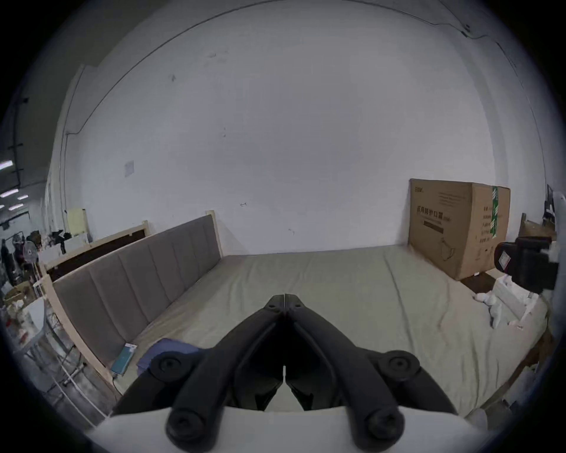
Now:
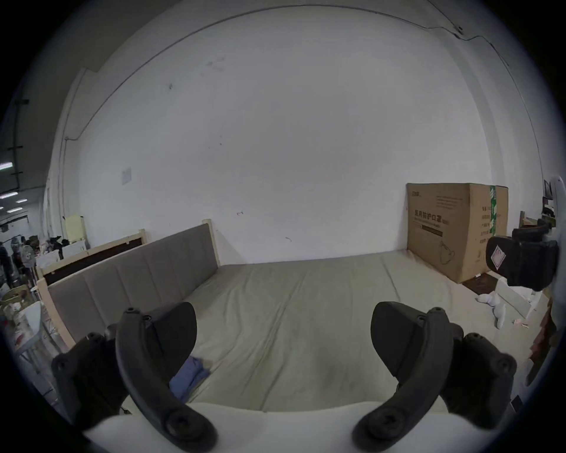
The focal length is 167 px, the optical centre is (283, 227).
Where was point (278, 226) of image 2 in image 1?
[281, 218]
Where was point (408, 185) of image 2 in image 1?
[411, 180]
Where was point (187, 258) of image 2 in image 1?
[191, 249]
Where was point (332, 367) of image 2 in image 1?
hidden
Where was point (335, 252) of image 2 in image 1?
[337, 244]
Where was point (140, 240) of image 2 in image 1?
[143, 231]
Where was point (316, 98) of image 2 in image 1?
[321, 91]
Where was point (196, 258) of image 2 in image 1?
[199, 249]
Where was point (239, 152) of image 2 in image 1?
[243, 144]
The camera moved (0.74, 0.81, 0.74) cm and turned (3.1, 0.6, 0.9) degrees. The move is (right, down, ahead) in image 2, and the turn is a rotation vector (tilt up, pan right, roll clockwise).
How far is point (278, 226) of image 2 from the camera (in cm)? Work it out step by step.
Match in image 1: (281, 218)
Lens distortion: small
Corrected for the turn = (281, 218) rotated by (-3.1, -0.6, -0.9) degrees = (279, 227)
Disparity in x = 279 − 278 = 1 px, too small to triangulate
Depth ≈ 117.6 cm
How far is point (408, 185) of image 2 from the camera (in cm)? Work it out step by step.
Match in image 1: (411, 180)
Lens distortion: too large to triangulate
Depth ≈ 98.7 cm
